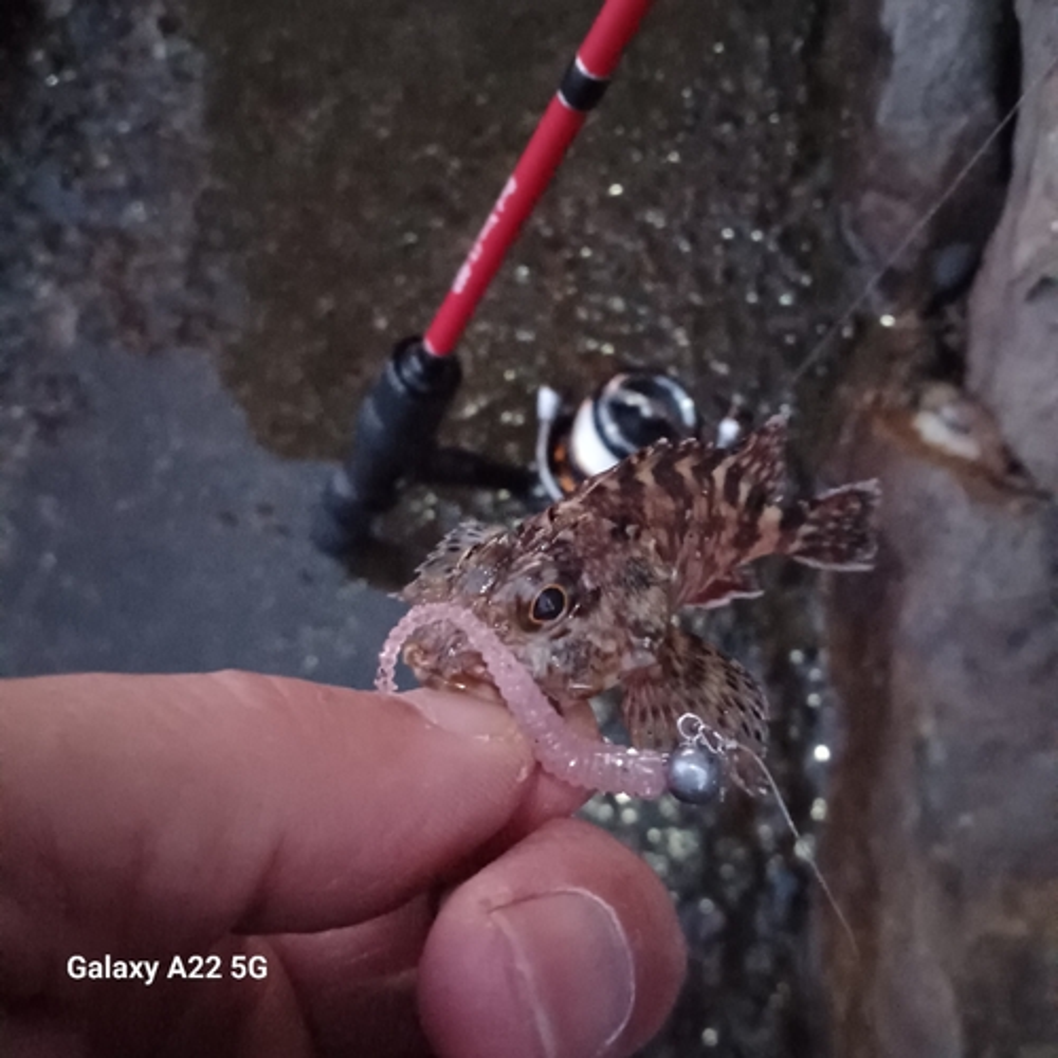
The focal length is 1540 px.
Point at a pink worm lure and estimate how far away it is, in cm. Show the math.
Location: (534, 712)
Endpoints: (403, 618), (659, 796)
Apparent size = √((659 - 403)² + (796 - 618)²) = 312 px
Real size ≈ 2.8 cm
Depth = focal length · real size / apparent size = 1540 · 2.8 / 312 = 13.8 cm
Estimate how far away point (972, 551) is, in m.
0.191
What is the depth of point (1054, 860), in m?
0.167
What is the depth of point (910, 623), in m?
0.200
